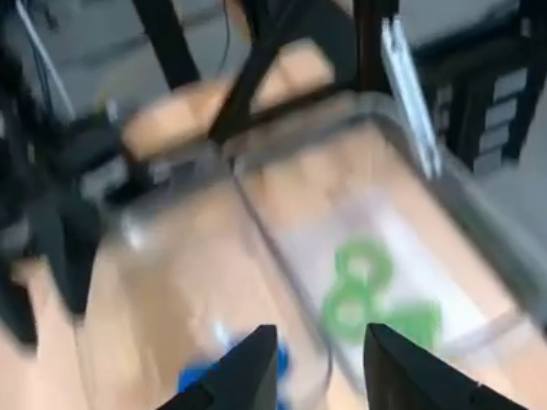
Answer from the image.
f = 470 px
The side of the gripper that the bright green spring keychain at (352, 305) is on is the right.
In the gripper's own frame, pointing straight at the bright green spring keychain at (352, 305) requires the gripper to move down.
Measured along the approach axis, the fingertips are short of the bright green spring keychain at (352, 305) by 11.5 in.
